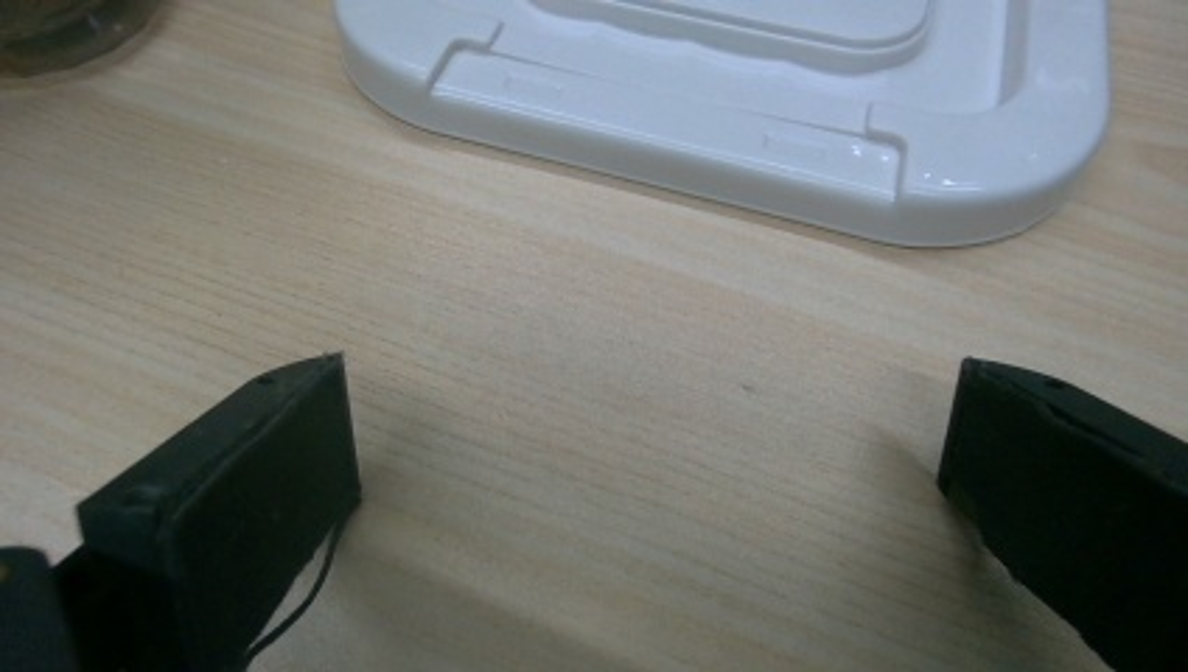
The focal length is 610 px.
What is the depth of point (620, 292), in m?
0.112
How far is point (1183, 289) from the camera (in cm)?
11.3
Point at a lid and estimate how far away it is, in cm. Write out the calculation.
Location: (729, 96)
Opposite edges: (416, 123), (1105, 123)
Span in pixels = 1105 - 416 = 689 px
Real span ≈ 13.7 cm
Distance from the camera = focal length * real span / span in pixels = 610 * 13.7 / 689 = 12.1 cm
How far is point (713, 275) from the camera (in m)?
0.114
